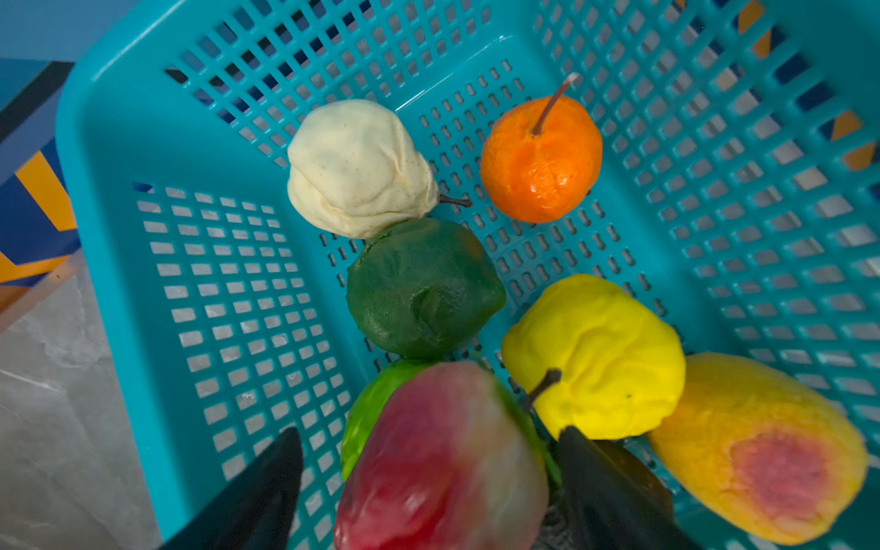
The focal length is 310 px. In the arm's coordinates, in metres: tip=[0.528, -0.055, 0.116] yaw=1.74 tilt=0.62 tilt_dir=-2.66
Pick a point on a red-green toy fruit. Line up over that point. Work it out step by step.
Red-green toy fruit: pixel (442, 457)
Where the gripper would land: (433, 446)
Error right in the image ≈ 0.006 m
Error up in the image ≈ 0.004 m
Image right, in the arm's axes = (cos(yaw), sin(yaw)) = (cos(1.74), sin(1.74)) = (-0.168, 0.986)
Image up, in the arm's axes = (-sin(yaw), cos(yaw)) = (-0.986, -0.168)
Move = error right × image right + error up × image up = 0.006 × (-0.168, 0.986) + 0.004 × (-0.986, -0.168) = (-0.005, 0.005) m
Goal = tip + move = (0.528, -0.055) + (-0.005, 0.005) = (0.523, -0.050) m
Distance to move = √((-0.005)² + 0.005²) = 0.007 m
Lined up already (within 0.02 m)? 0.007 < 0.02, so yes
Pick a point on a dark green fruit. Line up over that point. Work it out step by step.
Dark green fruit: pixel (423, 286)
Where the gripper would land: (433, 446)
Error right in the image ≈ -0.012 m
Error up in the image ≈ 0.049 m
Image right, in the arm's axes = (cos(yaw), sin(yaw)) = (cos(1.74), sin(1.74)) = (-0.168, 0.986)
Image up, in the arm's axes = (-sin(yaw), cos(yaw)) = (-0.986, -0.168)
Move = error right × image right + error up × image up = -0.012 × (-0.168, 0.986) + 0.049 × (-0.986, -0.168) = (-0.046, -0.020) m
Goal = tip + move = (0.528, -0.055) + (-0.046, -0.020) = (0.482, -0.075) m
Distance to move = √((-0.046)² + (-0.020)²) = 0.050 m
Lined up already (within 0.02 m)? 0.050 ≥ 0.02, so no
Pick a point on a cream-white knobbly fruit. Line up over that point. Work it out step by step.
Cream-white knobbly fruit: pixel (357, 167)
Where the gripper would land: (433, 446)
Error right in the image ≈ -0.045 m
Error up in the image ≈ 0.102 m
Image right, in the arm's axes = (cos(yaw), sin(yaw)) = (cos(1.74), sin(1.74)) = (-0.168, 0.986)
Image up, in the arm's axes = (-sin(yaw), cos(yaw)) = (-0.986, -0.168)
Move = error right × image right + error up × image up = -0.045 × (-0.168, 0.986) + 0.102 × (-0.986, -0.168) = (-0.093, -0.062) m
Goal = tip + move = (0.528, -0.055) + (-0.093, -0.062) = (0.435, -0.117) m
Distance to move = √((-0.093)² + (-0.062)²) = 0.112 m
Lined up already (within 0.02 m)? 0.112 ≥ 0.02, so no
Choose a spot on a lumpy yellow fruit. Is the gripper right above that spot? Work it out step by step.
Lumpy yellow fruit: pixel (594, 357)
Where the gripper would land: (433, 446)
Error right in the image ≈ 0.056 m
Error up in the image ≈ 0.023 m
Image right, in the arm's axes = (cos(yaw), sin(yaw)) = (cos(1.74), sin(1.74)) = (-0.168, 0.986)
Image up, in the arm's axes = (-sin(yaw), cos(yaw)) = (-0.986, -0.168)
Move = error right × image right + error up × image up = 0.056 × (-0.168, 0.986) + 0.023 × (-0.986, -0.168) = (-0.032, 0.051) m
Goal = tip + move = (0.528, -0.055) + (-0.032, 0.051) = (0.496, -0.004) m
Distance to move = √((-0.032)² + 0.051²) = 0.060 m
Lined up (within 0.02 m)? 0.060 ≥ 0.02, so no
